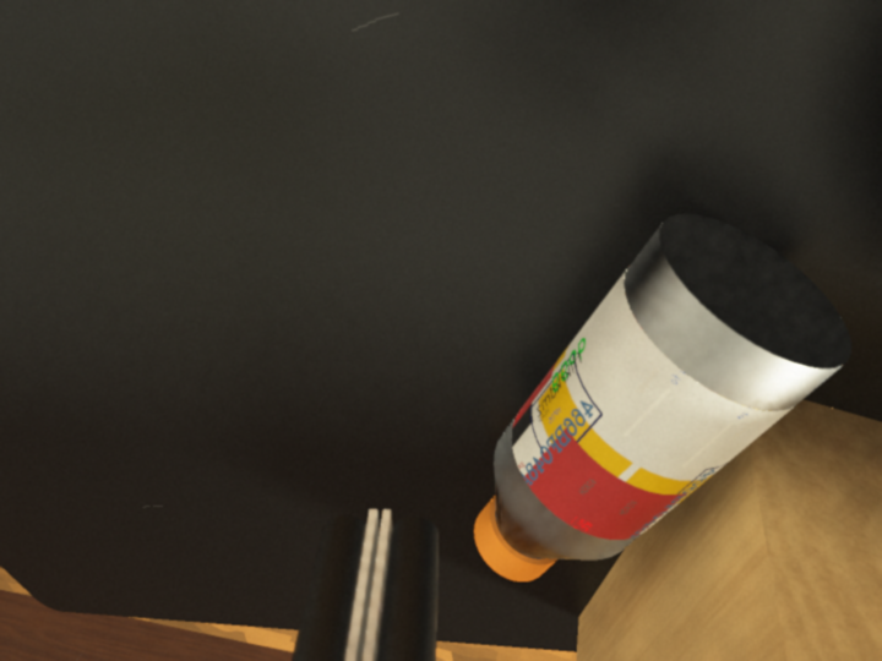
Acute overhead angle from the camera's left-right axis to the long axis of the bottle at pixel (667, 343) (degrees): 68
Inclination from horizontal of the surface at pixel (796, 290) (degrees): 90
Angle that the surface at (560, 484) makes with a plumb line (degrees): 59
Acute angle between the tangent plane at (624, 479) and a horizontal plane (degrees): 5
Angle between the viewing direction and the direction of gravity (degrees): 40
